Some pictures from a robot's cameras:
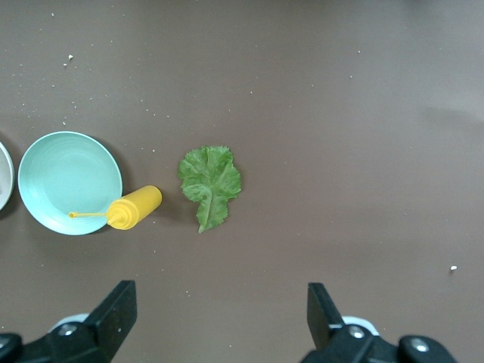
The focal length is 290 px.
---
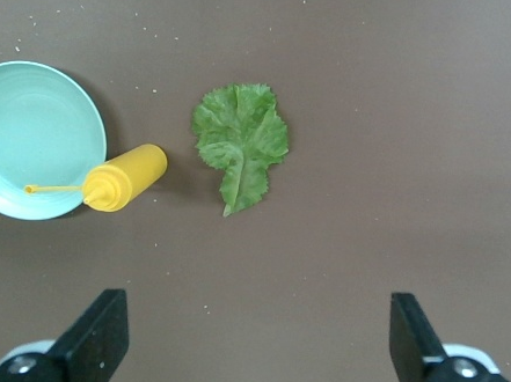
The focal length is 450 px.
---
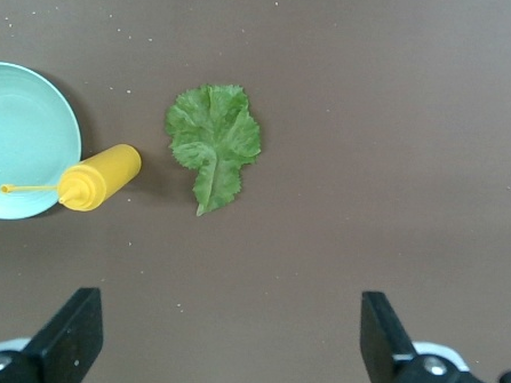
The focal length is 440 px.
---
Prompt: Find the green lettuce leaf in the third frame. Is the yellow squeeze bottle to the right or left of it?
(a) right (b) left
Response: (b) left

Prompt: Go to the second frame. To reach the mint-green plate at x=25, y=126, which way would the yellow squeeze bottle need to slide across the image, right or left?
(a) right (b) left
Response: (b) left

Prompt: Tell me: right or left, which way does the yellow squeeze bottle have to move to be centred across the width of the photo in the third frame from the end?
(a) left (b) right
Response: (b) right

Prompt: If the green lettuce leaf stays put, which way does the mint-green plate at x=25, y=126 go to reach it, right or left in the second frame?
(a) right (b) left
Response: (a) right

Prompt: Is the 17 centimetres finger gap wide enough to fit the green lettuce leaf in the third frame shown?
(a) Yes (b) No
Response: (a) Yes

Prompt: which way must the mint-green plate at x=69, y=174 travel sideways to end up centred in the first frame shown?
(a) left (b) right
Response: (b) right

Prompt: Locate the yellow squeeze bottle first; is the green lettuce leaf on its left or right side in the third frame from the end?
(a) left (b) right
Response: (b) right

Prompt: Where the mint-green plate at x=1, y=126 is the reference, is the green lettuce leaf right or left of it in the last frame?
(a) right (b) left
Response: (a) right

